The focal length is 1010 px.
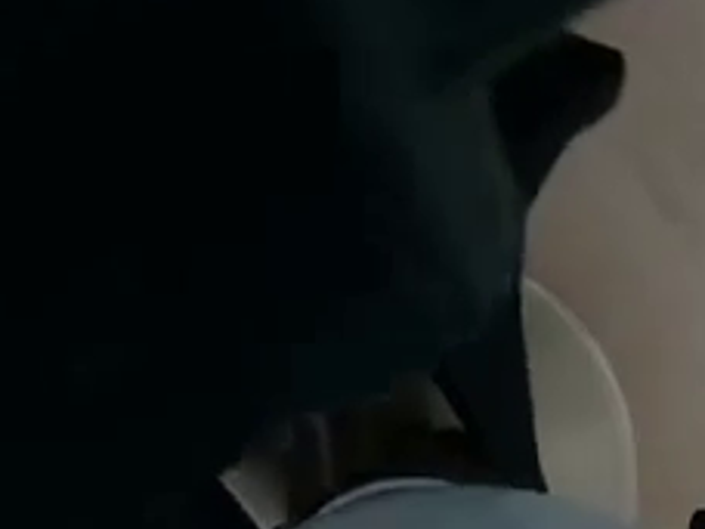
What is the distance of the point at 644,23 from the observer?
195mm

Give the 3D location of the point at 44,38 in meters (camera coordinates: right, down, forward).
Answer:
(-0.012, -0.009, 0.040)

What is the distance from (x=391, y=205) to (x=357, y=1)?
0.010m

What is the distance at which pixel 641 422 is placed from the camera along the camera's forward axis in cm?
20.1

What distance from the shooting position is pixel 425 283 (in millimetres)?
54

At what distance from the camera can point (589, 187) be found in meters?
0.197

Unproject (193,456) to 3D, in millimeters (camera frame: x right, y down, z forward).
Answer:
(-9, 11, 56)

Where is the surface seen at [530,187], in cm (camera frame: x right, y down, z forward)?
(2.3, -1.0, 13.4)

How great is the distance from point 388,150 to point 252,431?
1.8 centimetres

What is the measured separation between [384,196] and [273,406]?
1.4 centimetres

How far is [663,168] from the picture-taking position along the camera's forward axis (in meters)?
0.197

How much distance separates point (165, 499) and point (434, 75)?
0.092ft

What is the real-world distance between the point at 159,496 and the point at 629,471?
0.161m

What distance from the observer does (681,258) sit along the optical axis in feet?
0.652

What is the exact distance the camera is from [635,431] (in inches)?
7.92

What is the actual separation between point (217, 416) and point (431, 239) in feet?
0.049

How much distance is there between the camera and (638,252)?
0.651 feet

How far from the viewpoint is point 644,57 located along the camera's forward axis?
7.70 inches
